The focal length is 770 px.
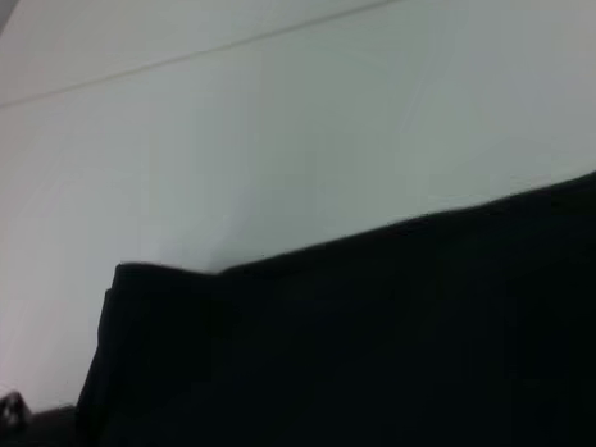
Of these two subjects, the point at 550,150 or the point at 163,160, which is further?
the point at 163,160

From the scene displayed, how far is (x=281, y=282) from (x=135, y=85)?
0.25 meters

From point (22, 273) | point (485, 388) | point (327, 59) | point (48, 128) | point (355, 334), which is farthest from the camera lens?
point (48, 128)

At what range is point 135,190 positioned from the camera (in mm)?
466

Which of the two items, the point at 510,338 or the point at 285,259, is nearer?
the point at 510,338

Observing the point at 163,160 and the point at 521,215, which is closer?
the point at 521,215

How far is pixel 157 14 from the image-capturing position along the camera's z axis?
1.858 feet

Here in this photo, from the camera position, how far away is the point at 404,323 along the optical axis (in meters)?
0.28

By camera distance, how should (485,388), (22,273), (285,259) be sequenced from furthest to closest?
(22,273) → (285,259) → (485,388)

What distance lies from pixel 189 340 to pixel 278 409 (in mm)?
66

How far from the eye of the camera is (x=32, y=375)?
43.8 centimetres

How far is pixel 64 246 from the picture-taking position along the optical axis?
0.49 meters

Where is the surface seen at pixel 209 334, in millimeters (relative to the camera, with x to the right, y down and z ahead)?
(-39, 49, 345)

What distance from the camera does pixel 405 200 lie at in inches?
12.61

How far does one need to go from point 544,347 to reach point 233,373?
0.435ft

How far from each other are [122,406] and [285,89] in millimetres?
182

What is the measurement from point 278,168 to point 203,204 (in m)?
0.05

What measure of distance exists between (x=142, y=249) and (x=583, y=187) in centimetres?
24.6

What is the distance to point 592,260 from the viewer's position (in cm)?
24.8

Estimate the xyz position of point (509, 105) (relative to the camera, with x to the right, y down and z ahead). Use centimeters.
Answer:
(8.5, -4.7, 30.9)

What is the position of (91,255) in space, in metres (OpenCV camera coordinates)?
(-0.121, 0.019, 0.461)

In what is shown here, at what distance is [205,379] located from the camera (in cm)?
33.3

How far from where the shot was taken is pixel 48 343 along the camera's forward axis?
44.4 centimetres
